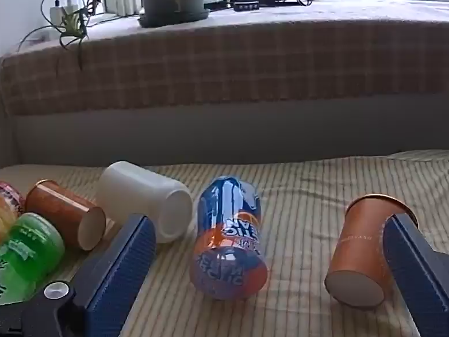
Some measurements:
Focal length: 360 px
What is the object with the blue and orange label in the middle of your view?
It is a drink bottle lying on its side.

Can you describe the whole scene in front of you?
A group of drink containers and cups in green, orange, white and blue rests on a striped cloth. Behind them is a pale vertical surface below a ledge edged with brown checked fabric, and a plant hangs over the ledge on the left. Dark gripper fingers reach in from both sides.

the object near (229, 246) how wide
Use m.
0.053

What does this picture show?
It shows several cans, cups and a bottle lying on a striped cloth, with the gripper's jaws at the edges of the view.

